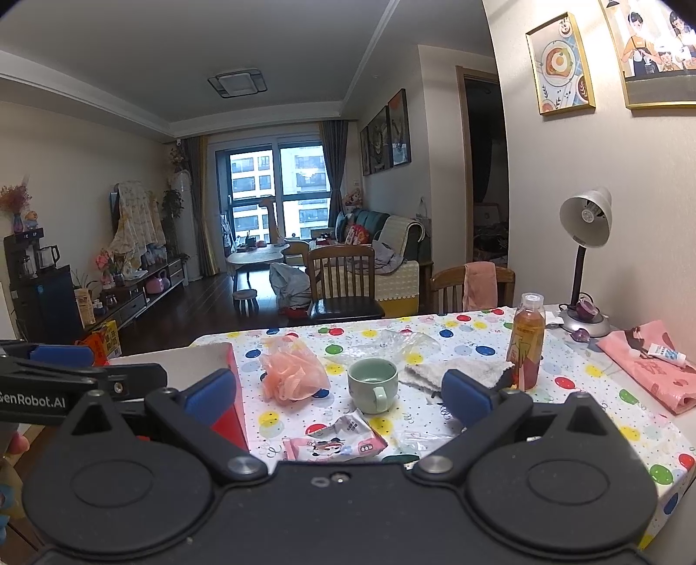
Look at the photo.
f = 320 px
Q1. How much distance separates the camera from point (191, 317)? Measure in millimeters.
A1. 3219 millimeters

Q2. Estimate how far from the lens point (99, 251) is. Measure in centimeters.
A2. 267.1 centimeters

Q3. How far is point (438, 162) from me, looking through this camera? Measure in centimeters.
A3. 222.2 centimeters

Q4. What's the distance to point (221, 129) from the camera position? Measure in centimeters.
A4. 405.6 centimeters

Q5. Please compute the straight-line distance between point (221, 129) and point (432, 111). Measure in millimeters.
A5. 3290 millimeters

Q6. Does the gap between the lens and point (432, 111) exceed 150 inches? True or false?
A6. false

